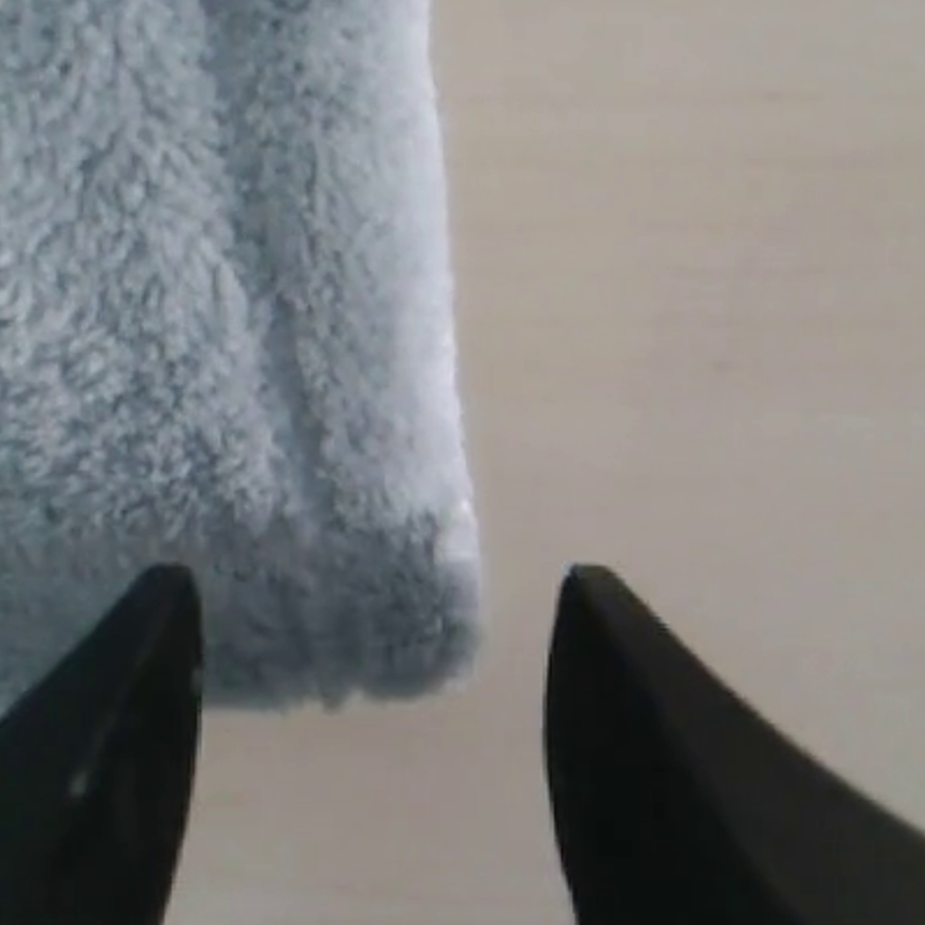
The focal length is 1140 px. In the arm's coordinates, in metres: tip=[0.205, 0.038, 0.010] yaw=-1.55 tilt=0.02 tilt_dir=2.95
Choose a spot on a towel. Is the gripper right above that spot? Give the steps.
Towel: at (54, 279)
Spot straight below the gripper: (383, 556)
Gap right in the image ≈ -0.036 m
Gap up in the image ≈ 0.033 m
Image right, in the arm's axes = (cos(yaw), sin(yaw)) = (cos(-1.55), sin(-1.55)) = (0.021, -1.000)
Image up, in the arm's axes = (-sin(yaw), cos(yaw)) = (1.000, 0.021)
Move = gap right × image right + gap up × image up = -0.036 × (0.021, -1.000) + 0.033 × (1.000, 0.021) = (0.032, 0.037) m
Target = tip + move = (0.205, 0.038) + (0.032, 0.037) = (0.237, 0.075) m
Distance to move = √(0.032² + 0.037²) = 0.049 m
Lined up (within 0.02 m)? 0.049 ≥ 0.02, so no
